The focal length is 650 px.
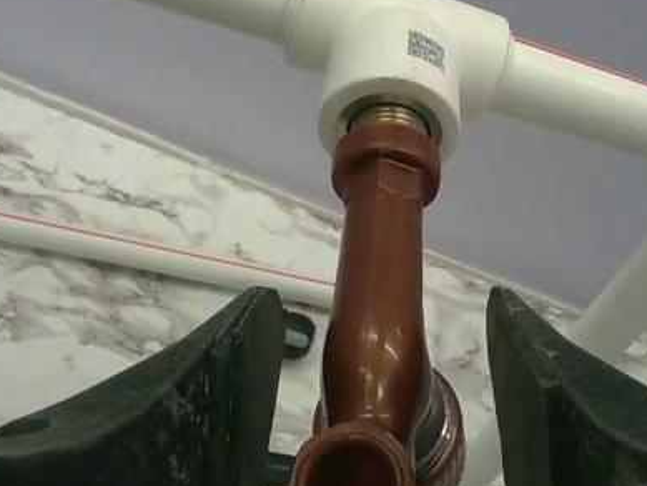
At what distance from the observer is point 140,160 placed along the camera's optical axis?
0.670 metres

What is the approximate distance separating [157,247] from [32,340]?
12.6cm

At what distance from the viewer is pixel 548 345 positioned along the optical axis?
0.333 feet

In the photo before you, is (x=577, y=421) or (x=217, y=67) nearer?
(x=577, y=421)

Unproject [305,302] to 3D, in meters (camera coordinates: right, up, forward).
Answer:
(-0.015, -0.053, 0.601)

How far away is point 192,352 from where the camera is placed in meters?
0.107

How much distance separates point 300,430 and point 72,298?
209mm

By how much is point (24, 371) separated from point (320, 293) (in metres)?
0.242

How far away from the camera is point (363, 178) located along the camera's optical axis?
15.0 centimetres

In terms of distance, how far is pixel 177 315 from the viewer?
56.2 cm

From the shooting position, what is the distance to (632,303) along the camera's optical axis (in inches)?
10.34

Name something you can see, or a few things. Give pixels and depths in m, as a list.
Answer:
- tee (395, 40): 0.164 m

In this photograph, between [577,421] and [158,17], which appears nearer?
[577,421]

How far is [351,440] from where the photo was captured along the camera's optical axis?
0.348 ft

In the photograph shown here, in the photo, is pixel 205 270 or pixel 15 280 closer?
pixel 15 280

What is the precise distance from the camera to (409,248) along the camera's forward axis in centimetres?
14.1

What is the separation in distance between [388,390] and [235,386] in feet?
0.091

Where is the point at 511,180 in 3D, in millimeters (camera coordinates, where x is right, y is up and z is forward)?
(182, 60, 616)
